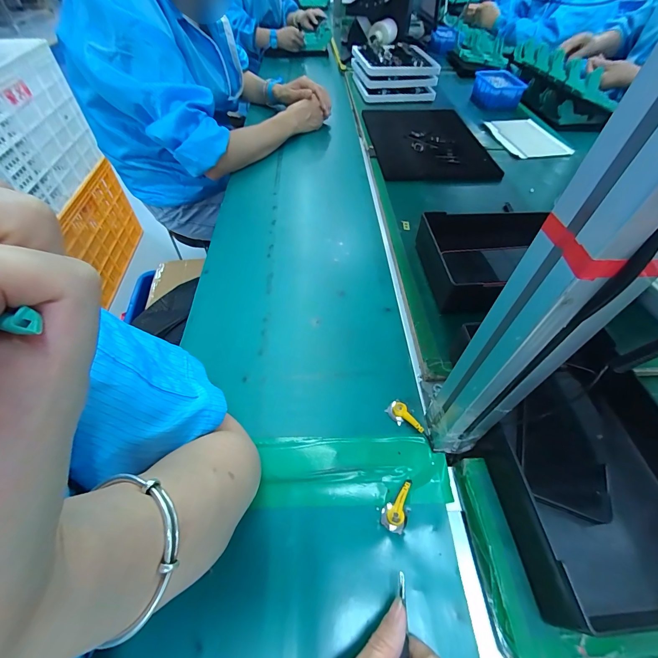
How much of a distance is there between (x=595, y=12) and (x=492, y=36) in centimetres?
35.6

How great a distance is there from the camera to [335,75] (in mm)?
1131

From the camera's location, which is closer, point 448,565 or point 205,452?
point 205,452

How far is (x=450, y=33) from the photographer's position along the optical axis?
48.47 inches

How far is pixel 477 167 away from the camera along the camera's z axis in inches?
26.99

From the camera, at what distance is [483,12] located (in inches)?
53.02

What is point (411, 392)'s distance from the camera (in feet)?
1.277

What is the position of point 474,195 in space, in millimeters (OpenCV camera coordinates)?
(290, -266, 645)

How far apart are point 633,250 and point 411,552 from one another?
0.960 ft

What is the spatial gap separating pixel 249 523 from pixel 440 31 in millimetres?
1718

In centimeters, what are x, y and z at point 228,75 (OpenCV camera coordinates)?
(-25.3, -63.5, 81.0)

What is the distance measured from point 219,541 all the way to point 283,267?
38.7cm

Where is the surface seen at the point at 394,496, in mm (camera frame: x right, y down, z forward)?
(66, 167, 323)

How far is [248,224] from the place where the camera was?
22.95 inches

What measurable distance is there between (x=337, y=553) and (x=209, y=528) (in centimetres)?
13.9

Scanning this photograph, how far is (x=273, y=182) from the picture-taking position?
689 millimetres

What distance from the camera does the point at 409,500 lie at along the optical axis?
0.318m

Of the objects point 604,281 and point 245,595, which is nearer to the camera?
point 604,281

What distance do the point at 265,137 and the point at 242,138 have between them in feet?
0.178

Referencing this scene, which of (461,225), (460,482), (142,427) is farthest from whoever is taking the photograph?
(461,225)

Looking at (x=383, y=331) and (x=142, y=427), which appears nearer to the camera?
(x=142, y=427)

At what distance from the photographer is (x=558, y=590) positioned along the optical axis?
25.3 cm

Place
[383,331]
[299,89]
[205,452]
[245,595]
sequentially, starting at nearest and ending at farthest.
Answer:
[205,452] → [245,595] → [383,331] → [299,89]
